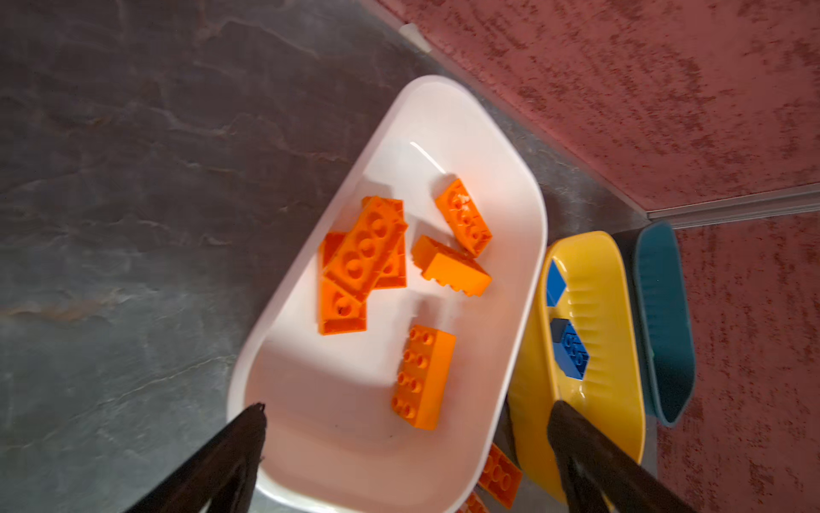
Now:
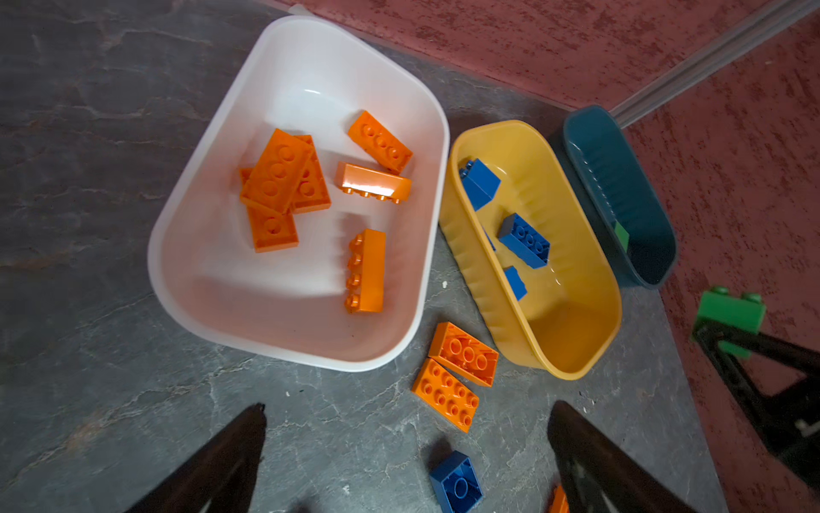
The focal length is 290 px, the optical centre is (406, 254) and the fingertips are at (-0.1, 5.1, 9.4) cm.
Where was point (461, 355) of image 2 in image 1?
[490, 474]
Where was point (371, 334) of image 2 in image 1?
[412, 444]
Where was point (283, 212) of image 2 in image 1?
[362, 298]
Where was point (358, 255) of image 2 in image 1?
[425, 358]
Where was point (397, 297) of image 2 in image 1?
[454, 418]
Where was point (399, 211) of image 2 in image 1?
[468, 305]
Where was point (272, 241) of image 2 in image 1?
[340, 323]
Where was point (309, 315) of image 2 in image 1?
[355, 408]
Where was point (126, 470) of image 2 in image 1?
out of view
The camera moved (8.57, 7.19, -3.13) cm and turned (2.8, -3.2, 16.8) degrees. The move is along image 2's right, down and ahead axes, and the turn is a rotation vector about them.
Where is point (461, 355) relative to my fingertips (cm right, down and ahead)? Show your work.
In image 1: (490, 474)
Lens distortion: small
Without the rotation = (490, 474) rotated by (-2.8, 3.2, -16.8) degrees = (578, 464)
Shift in x = 578 - 461 = 117 px
Pixels from centre = 578 - 406 = 172 px
Depth = (focal length × move right - pixels from centre × move ahead) / shift = (290 × 8.57 - 172 × (-3.13)) / 117 = (2485.3 - (-538.36)) / 117 = 3023.66 / 117 = 25.8 cm
Right of the camera ≈ 4.9 cm
Down from the camera ≈ 8.5 cm
From the fingertips = (right, down, depth) - fingertips = (4.9, 8.5, 25.8) - (-0.1, 5.1, 9.4) = (5.0, 3.4, 16.4) cm
Between the fingers? no
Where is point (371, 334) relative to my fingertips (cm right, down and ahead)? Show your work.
In image 1: (412, 444)
Lens distortion: small
Without the rotation = (412, 444) rotated by (-2.8, 3.2, -16.8) degrees = (488, 454)
Shift in y = 454 - 334 = 120 px
Pixels from centre = 454 - 254 = 200 px
Depth = (focal length × move down - pixels from centre × move ahead) / shift = (290 × 7.19 - 200 × (-3.13)) / 120 = (2085.1 - (-626)) / 120 = 2711.1 / 120 = 22.6 cm
Right of the camera ≈ -2.8 cm
Down from the camera ≈ 5.9 cm
From the fingertips = (right, down, depth) - fingertips = (-2.8, 5.9, 22.6) - (-0.1, 5.1, 9.4) = (-2.7, 0.8, 13.2) cm
Between the fingers? no
